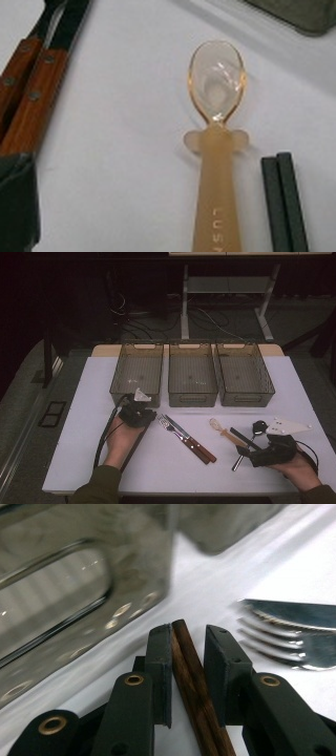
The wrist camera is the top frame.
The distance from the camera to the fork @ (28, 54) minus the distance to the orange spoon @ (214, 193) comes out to 0.069 meters.
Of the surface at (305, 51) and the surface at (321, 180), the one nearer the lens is the surface at (321, 180).
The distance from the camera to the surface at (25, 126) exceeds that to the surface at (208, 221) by 0.045 meters.
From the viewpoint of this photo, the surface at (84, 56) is 0.229 meters away.
